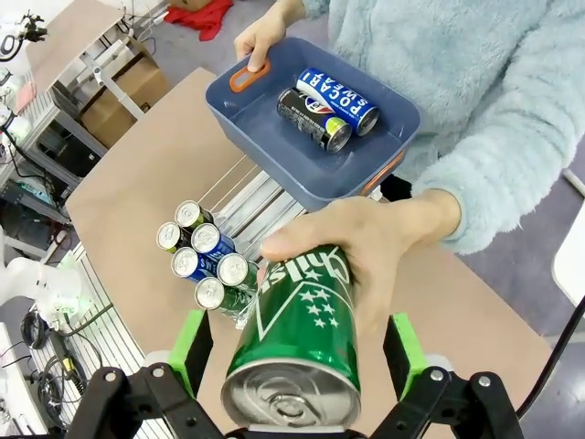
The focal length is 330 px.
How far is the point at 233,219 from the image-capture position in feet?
2.263

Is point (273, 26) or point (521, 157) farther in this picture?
point (273, 26)

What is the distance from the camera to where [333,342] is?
4.14 inches

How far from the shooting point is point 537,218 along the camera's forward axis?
1390mm

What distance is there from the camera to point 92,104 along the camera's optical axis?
5.752ft

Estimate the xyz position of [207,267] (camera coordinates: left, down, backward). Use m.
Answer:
(0.145, 0.065, -0.553)

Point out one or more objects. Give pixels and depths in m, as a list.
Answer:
- blue can (336, 101): 0.454 m
- black can (314, 120): 0.445 m

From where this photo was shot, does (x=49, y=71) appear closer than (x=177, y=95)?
No

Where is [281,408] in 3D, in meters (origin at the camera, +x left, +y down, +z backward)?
(0.003, 0.060, -0.099)

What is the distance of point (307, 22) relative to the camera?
209.6cm

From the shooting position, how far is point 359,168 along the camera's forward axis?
18.09 inches

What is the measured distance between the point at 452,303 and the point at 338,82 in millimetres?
432

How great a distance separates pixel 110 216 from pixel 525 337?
1.000 metres

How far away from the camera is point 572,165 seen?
4.587 feet

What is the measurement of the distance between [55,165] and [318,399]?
6.781 feet

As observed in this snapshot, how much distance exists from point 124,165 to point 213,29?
6.657 feet

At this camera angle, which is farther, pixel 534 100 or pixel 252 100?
pixel 252 100

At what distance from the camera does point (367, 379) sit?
536 mm
